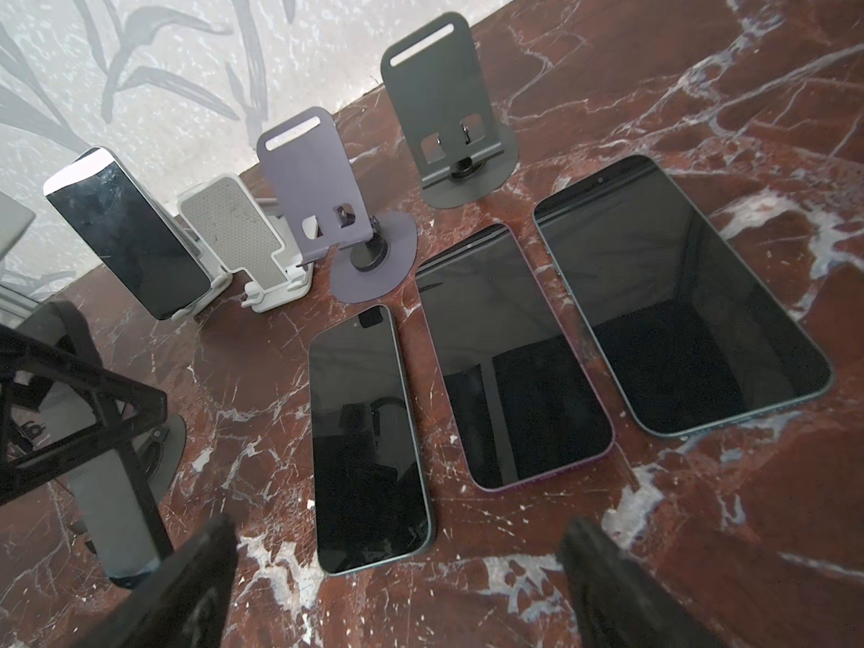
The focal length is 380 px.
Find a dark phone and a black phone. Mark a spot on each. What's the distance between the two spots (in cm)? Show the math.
Dark phone: at (94, 193), depth ≈ 33.7 cm
Black phone: at (371, 498), depth ≈ 21.1 cm
Offset across the image ≈ 32.5 cm
Depth offset = 33.7 - 21.1 = 12.6 cm
Straight-line distance = sqrt(offset across the image^2 + depth offset^2) = sqrt(32.5^2 + 12.6^2) = 34.9 cm
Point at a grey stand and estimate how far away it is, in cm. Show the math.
Location: (464, 149)
Edges: (401, 127), (488, 97)
Size in the image = sqrt((488 - 401)^2 + (127 - 97)^2) = 92 px
Real size ≈ 5.9 cm
Distance = focal length * real size / size in the image = 380 * 5.9 / 92 = 24.4 cm
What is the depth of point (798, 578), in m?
0.13
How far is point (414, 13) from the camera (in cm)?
43.1
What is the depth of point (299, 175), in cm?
24.7
